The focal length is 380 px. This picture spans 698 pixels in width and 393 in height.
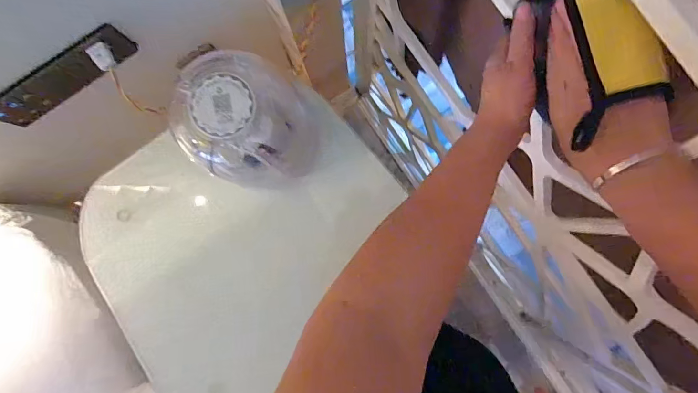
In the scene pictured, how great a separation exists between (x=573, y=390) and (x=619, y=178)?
1.12 metres

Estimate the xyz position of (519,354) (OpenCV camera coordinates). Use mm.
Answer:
(528, 485, 1176)

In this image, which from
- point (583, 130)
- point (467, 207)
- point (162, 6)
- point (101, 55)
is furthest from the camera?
point (162, 6)

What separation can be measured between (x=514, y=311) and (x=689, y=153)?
98.8 centimetres

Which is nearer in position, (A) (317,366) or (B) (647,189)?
(A) (317,366)

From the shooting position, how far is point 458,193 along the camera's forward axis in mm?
337

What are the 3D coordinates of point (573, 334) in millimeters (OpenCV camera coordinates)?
(492, 301, 832)

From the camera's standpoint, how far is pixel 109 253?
0.66m

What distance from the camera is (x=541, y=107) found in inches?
13.71

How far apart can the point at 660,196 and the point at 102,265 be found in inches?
30.16

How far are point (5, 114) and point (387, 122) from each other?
0.89 metres

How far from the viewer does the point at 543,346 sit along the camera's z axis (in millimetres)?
1161

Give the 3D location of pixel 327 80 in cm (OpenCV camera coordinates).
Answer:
(-6.5, -34.9, 112.9)

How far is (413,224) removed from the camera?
32.0 centimetres

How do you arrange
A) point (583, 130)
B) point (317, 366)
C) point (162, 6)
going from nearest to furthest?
point (317, 366) < point (583, 130) < point (162, 6)

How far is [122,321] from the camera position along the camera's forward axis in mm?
677

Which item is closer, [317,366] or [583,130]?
[317,366]

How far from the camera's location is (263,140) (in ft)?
1.62

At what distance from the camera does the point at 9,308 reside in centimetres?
90.0

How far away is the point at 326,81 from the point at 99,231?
71.4 cm

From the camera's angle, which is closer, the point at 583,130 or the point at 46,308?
the point at 583,130

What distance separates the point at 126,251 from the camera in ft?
2.22

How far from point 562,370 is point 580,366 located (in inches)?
2.03
